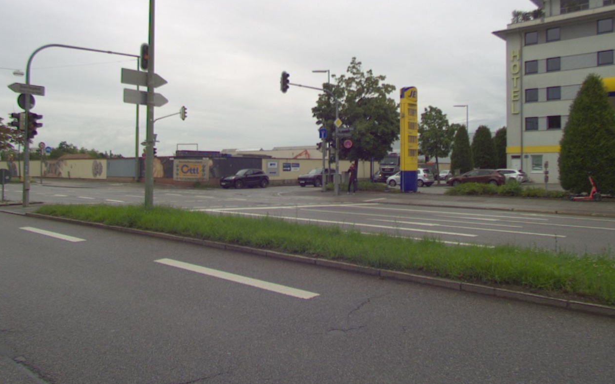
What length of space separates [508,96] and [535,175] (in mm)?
8071

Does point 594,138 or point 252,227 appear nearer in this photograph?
point 252,227

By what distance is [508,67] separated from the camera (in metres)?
49.4

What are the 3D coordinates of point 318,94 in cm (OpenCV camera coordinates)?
(75, -632, 3230)

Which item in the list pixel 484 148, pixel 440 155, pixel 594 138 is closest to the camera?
pixel 594 138

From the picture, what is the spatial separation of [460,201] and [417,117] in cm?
792

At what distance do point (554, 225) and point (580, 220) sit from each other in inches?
99.3

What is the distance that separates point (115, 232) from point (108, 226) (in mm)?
457

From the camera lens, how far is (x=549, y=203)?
2062 centimetres

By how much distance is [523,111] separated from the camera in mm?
48797

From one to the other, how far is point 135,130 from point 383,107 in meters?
24.9

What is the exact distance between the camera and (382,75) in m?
32.0

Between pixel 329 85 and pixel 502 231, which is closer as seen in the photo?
pixel 502 231

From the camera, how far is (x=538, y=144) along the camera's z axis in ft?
158

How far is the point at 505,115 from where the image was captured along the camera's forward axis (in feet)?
163

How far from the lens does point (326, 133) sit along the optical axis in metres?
30.1

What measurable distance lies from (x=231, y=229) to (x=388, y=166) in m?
47.1

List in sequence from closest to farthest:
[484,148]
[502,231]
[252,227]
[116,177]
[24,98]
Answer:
1. [252,227]
2. [502,231]
3. [24,98]
4. [116,177]
5. [484,148]

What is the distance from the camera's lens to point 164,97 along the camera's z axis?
468 inches

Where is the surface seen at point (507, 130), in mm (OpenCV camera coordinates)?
(22912, -6959, 57375)

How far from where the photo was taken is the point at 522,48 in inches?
1909

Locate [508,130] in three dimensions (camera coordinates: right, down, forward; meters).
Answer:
(20.01, -6.07, 49.75)

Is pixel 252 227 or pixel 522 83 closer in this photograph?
pixel 252 227
